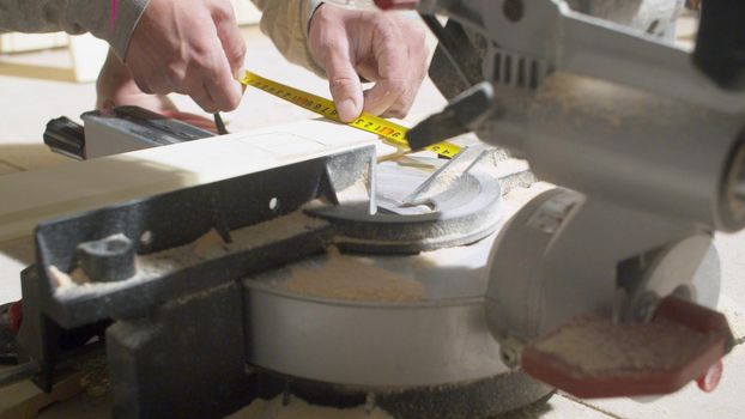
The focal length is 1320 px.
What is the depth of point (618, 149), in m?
0.639
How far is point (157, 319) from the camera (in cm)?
71.1
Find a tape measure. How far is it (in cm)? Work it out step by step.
Location: (332, 114)
Endpoints: (243, 76), (454, 155)
Apparent size = √((454 − 243)² + (155 − 76)²) = 225 px
Actual size ≈ 19.0 cm
Depth = focal length × actual size ÷ apparent size = 1320 × 19.0 ÷ 225 = 111.5 cm
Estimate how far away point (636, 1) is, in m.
0.714
